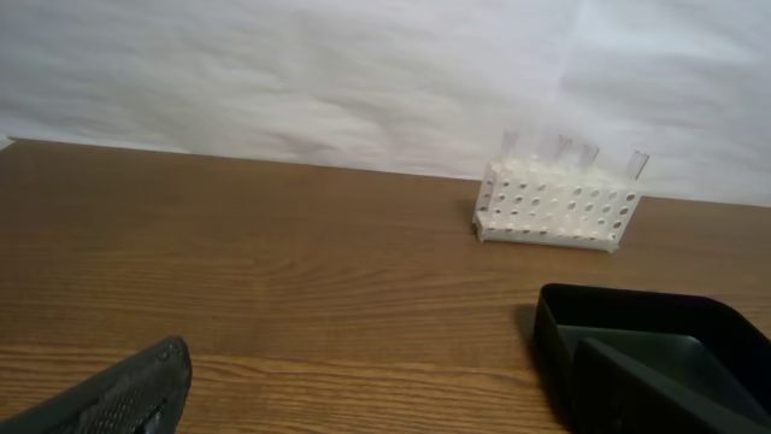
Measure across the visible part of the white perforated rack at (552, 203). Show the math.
True size ≈ 18.5 cm
Opposite edges: (482, 185), (638, 199)
Apparent size = √((638 - 482)² + (199 - 185)²) = 157 px
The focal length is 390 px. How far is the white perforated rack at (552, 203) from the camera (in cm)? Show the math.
Distance from the camera = focal length × true size / apparent size = 390 × 18.5 / 157 = 46.0 cm
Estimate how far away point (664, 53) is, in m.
0.556
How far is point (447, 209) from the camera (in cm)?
55.4
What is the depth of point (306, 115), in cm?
59.5
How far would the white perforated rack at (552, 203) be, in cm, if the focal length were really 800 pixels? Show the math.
Distance from the camera = focal length × true size / apparent size = 800 × 18.5 / 157 = 94.3 cm
